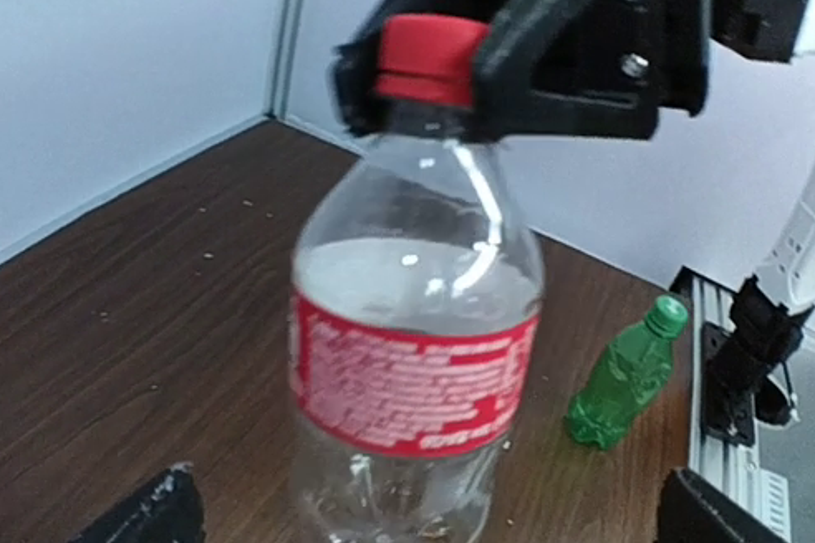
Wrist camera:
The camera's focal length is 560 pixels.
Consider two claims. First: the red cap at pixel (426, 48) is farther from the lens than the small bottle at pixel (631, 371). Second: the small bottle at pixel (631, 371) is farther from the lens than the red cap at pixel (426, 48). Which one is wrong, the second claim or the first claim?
the first claim

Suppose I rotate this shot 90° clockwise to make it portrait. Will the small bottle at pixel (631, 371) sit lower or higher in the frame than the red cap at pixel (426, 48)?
lower

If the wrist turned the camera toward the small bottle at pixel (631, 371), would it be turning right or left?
right

